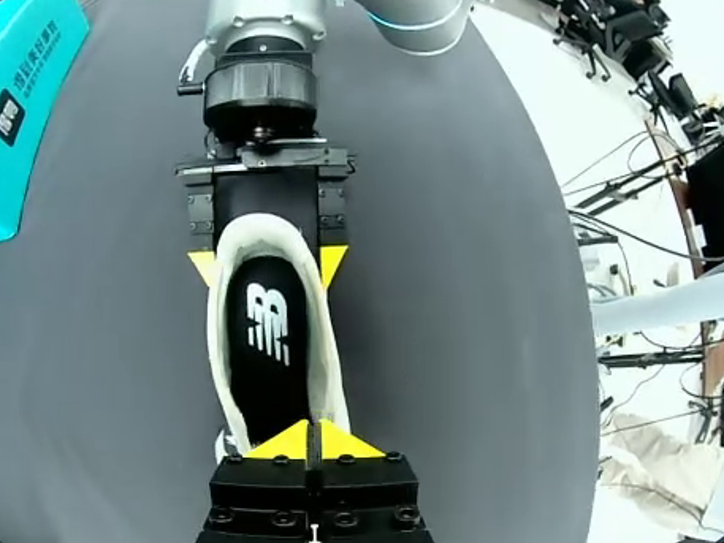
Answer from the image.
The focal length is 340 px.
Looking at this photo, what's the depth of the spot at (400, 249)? 31.5 centimetres.
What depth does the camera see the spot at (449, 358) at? 30.0 centimetres.
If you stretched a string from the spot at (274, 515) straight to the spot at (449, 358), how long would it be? 26.0 centimetres.
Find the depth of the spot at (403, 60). 39.0 centimetres.
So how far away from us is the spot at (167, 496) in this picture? 21.0 centimetres.
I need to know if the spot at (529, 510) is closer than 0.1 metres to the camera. No.
